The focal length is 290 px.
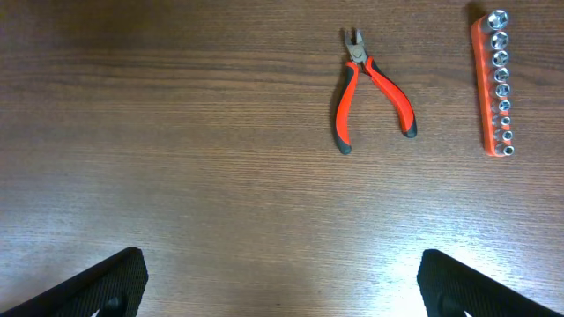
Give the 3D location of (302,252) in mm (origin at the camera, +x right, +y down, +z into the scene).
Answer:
(24, 97, 292)

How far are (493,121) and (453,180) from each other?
6.0 centimetres

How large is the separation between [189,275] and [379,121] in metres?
0.25

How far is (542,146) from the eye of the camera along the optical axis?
0.839 ft

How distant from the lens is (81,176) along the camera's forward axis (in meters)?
0.31

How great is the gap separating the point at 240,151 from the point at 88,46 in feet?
0.62

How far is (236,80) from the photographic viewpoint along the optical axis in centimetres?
27.8

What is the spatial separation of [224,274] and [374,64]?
25.7 cm

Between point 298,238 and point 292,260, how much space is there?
0.081ft

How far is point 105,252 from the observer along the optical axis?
31.7cm

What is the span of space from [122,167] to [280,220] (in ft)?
0.58

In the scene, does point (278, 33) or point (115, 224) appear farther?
point (115, 224)

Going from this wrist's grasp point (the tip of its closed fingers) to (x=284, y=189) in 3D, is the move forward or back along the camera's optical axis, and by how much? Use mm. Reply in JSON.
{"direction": "forward", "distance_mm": 191}

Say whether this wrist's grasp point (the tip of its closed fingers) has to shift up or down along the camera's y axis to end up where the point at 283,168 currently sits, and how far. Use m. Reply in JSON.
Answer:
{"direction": "up", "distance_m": 0.024}

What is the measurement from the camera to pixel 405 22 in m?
0.26

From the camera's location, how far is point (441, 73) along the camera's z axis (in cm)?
25.7

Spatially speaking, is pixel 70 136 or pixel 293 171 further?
pixel 70 136

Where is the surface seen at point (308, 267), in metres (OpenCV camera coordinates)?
(0.030, 0.113, 0.293)

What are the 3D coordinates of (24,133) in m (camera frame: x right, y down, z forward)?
(-0.280, -0.027, 0.311)

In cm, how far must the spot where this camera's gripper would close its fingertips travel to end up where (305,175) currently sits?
19.0

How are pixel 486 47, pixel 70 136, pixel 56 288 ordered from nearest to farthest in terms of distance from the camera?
1. pixel 56 288
2. pixel 486 47
3. pixel 70 136

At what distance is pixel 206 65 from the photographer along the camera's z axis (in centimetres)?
28.0

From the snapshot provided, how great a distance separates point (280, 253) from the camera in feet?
0.97

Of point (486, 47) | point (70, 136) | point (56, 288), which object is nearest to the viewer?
point (56, 288)

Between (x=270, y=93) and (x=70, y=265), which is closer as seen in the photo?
(x=270, y=93)

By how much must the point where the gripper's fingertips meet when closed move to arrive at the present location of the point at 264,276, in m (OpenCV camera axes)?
(-0.015, 0.089, 0.205)

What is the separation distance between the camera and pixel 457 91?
25.8cm
